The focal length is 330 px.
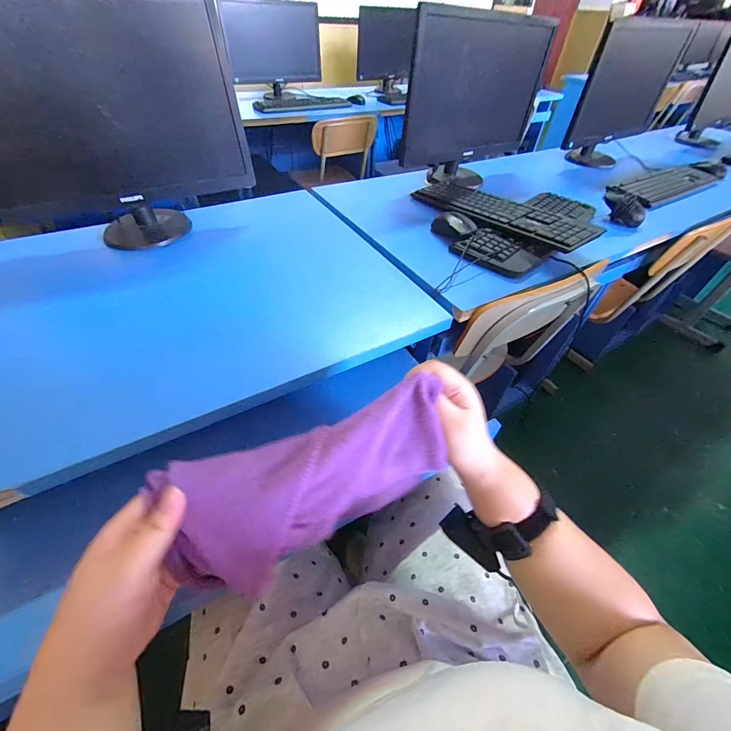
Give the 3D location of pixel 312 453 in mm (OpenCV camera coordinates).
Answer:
(-42, 70, 263)

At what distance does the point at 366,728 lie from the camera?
8.13 inches

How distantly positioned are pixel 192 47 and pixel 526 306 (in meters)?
0.693

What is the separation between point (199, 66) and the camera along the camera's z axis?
55.0cm

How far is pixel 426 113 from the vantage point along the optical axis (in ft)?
2.512

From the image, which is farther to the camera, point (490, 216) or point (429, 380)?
point (490, 216)

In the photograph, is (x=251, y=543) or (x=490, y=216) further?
(x=490, y=216)

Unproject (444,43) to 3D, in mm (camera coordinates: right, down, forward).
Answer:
(164, -674, 692)

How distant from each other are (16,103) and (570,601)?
0.951 m

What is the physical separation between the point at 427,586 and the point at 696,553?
1.442 m

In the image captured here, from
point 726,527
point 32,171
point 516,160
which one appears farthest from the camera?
point 726,527

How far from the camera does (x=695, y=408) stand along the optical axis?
1291mm

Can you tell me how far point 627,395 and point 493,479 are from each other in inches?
59.53

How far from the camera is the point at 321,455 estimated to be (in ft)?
0.859

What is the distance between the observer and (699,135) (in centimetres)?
142.1

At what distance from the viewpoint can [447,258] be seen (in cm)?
63.7

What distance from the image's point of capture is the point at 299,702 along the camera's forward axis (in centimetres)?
31.4

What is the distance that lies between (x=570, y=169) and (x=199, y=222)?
1138 millimetres

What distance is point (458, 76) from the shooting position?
0.760 metres

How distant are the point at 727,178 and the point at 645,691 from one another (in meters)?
1.541

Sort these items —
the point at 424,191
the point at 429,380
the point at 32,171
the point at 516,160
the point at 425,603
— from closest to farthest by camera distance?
1. the point at 429,380
2. the point at 425,603
3. the point at 32,171
4. the point at 424,191
5. the point at 516,160

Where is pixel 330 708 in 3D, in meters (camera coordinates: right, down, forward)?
(-0.033, 0.323, 0.312)

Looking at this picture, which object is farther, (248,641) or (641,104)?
(641,104)
